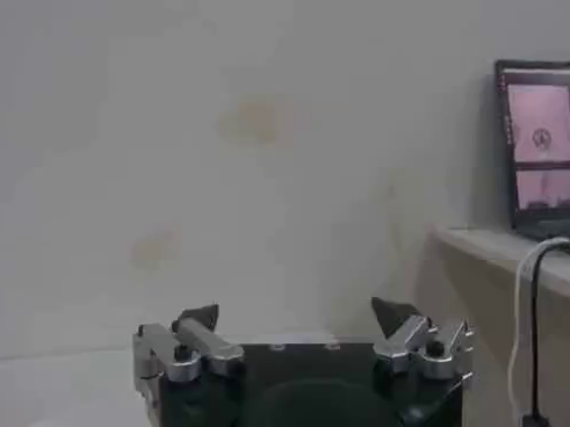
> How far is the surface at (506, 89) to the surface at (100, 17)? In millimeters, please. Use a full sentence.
The surface at (100, 17) lies at a distance from the surface at (506, 89) of about 589 mm.
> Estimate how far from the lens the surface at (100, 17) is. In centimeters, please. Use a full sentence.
The z-distance from the camera to the surface at (100, 17) is 47.0 cm.
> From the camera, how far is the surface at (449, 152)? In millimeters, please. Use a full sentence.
The estimated depth of the surface at (449, 152) from the camera is 616 mm.
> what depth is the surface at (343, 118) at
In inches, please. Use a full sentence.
The z-distance from the camera to the surface at (343, 118) is 22.2 in.
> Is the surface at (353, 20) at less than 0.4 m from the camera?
No.
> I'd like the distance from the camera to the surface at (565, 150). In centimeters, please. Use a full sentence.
From the lens, the surface at (565, 150) is about 59.7 cm away.
